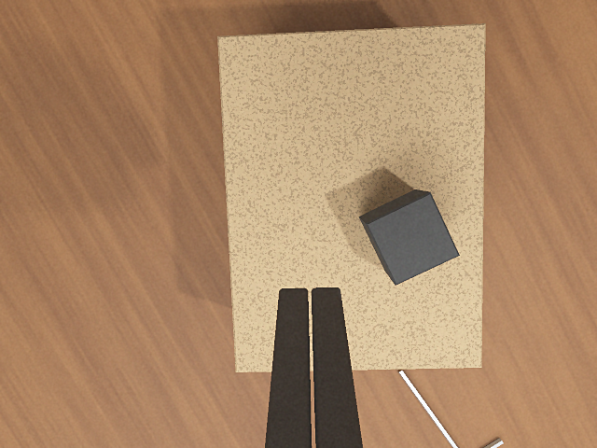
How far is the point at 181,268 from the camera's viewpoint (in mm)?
264

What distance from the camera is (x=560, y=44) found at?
0.795 feet

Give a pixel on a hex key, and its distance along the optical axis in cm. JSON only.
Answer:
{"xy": [434, 415], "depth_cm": 26.5}

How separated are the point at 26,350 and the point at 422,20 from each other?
300mm

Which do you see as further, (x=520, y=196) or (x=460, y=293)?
(x=520, y=196)

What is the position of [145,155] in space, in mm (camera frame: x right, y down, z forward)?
(-88, -39, 257)

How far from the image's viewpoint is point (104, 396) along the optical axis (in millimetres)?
274

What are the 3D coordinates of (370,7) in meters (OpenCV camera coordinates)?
(0.039, -0.118, 0.243)

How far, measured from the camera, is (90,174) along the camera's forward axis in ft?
0.850

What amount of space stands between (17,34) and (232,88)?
16.0 cm

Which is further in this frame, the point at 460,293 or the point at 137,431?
the point at 137,431

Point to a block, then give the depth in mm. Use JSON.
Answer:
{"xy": [409, 235], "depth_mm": 156}

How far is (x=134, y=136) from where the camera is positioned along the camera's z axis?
0.256 meters

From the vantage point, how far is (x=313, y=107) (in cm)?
17.7

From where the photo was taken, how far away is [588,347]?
10.27 inches

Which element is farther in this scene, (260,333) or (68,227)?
(68,227)

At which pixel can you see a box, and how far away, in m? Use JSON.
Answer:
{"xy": [344, 161], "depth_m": 0.179}

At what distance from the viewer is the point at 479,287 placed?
0.183 metres

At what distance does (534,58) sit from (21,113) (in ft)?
0.944

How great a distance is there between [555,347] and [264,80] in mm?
224
